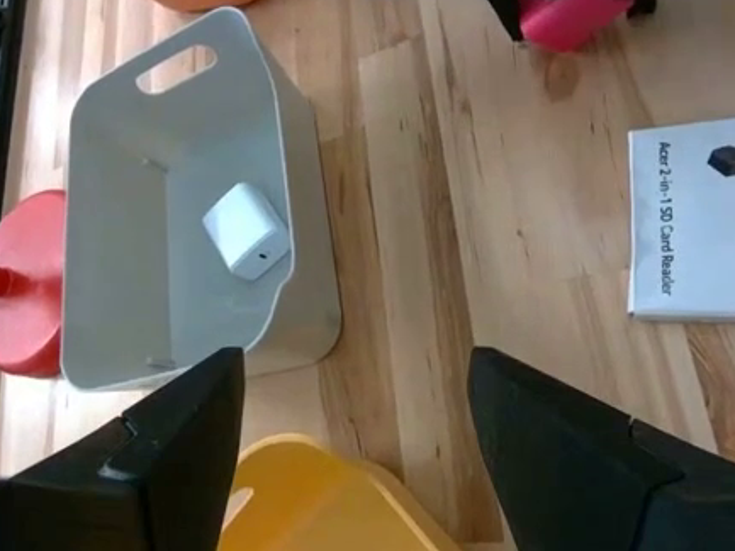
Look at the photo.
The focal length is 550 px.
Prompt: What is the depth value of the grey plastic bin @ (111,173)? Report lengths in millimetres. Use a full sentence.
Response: The grey plastic bin @ (111,173) lies at roughly 350 mm from the camera.

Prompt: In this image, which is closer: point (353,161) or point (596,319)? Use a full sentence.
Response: Comparing point (353,161) with point (596,319), the nearer to the camera is point (596,319).

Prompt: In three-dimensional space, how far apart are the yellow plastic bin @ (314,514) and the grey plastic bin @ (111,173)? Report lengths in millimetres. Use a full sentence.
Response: From the yellow plastic bin @ (314,514) to the grey plastic bin @ (111,173) it is 248 mm.

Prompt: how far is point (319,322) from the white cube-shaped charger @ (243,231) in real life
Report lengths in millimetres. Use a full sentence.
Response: A string stretched from the white cube-shaped charger @ (243,231) to point (319,322) would measure 79 mm.

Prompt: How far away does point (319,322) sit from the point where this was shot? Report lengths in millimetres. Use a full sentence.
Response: The z-distance from the camera to point (319,322) is 286 mm.

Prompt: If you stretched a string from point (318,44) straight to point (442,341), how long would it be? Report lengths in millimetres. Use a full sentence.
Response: The 3D distance between point (318,44) and point (442,341) comes to 220 mm.

